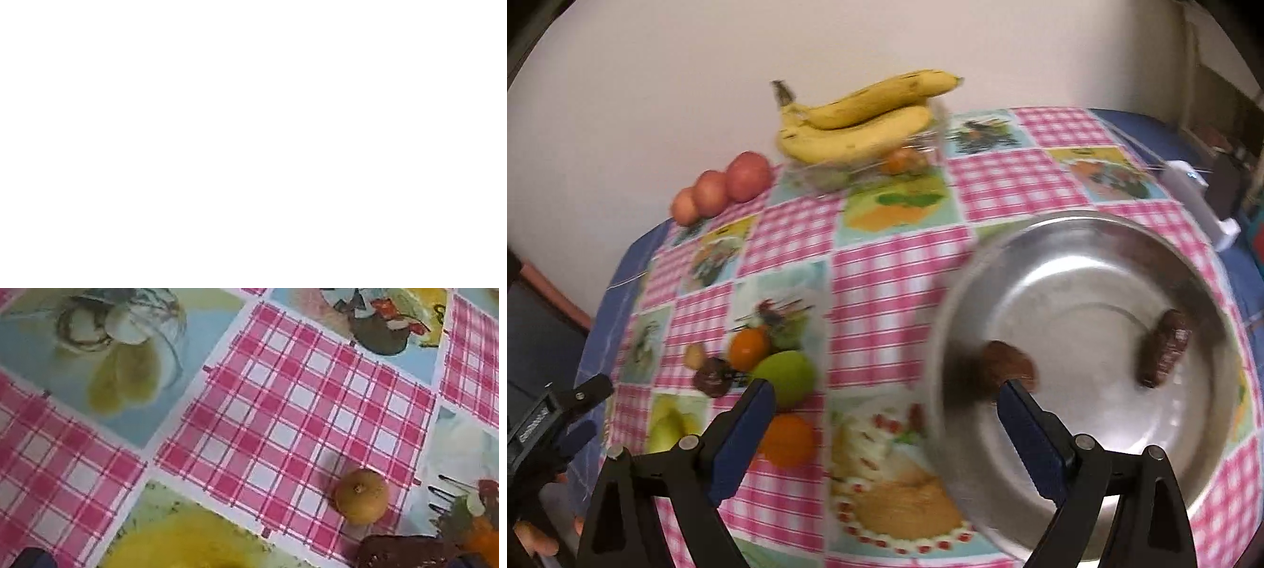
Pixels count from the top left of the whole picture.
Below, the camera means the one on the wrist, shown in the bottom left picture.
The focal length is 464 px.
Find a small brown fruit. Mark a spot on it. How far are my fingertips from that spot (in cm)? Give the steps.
Where the fingertips would meet: pixel (246, 535), depth ≈ 13.1 cm
Small brown fruit: pixel (362, 496), depth ≈ 20.4 cm
Forward = object depth − fingertip depth = 20.4 − 13.1 = 7.3 cm
Right of the fingertips ≈ 5.2 cm
Down from the fingertips ≈ 0.2 cm
Straight-line distance = √(forward² + right² + down²) = √(7.3² + 5.2² + 0.2²) = 9.0 cm
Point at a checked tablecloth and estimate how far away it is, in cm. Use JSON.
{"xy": [298, 404], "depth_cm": 24.4}
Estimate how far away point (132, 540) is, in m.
0.188
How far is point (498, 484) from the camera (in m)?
0.249
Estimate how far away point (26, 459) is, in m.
0.192
